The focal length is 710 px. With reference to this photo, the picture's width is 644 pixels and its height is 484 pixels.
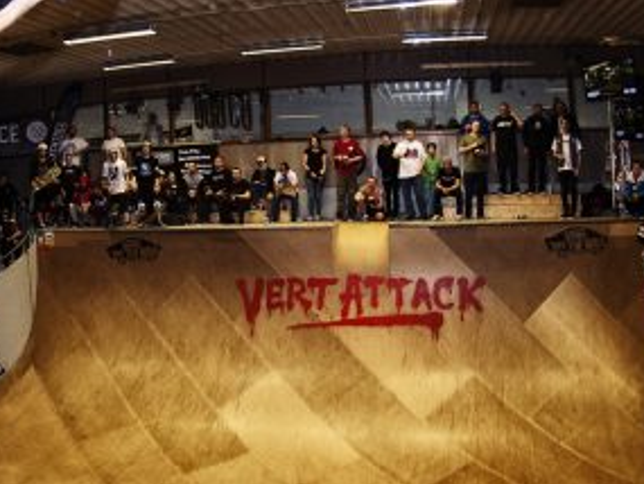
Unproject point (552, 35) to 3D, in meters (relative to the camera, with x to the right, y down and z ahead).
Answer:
(4.30, -3.94, 14.23)

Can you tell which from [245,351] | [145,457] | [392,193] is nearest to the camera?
[145,457]

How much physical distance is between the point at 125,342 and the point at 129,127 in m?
7.84

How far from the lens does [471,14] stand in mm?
11931

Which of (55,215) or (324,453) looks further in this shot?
(55,215)

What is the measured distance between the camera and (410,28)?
12.9m

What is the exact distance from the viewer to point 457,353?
9.63m

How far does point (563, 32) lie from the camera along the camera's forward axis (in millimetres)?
14053

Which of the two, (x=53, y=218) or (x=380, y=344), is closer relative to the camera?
(x=380, y=344)

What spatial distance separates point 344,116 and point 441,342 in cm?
751

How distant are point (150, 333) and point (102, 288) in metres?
1.26

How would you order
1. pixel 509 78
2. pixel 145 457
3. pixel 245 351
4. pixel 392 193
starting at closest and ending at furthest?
pixel 145 457 < pixel 245 351 < pixel 392 193 < pixel 509 78

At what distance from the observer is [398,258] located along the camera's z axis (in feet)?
33.3

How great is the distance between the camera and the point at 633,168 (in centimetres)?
1080

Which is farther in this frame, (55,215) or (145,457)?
(55,215)

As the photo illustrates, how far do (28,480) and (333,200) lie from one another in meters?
9.57

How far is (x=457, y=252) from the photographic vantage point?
33.1ft

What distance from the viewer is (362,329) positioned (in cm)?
987

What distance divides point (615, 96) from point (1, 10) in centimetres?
1079

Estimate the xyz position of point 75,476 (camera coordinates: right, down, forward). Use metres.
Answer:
(-2.89, 2.75, 8.10)

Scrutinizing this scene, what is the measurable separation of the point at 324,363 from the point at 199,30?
5849 millimetres

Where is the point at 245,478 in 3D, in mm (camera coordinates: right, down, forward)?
(-880, 2646, 7998)

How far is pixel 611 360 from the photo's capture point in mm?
9453
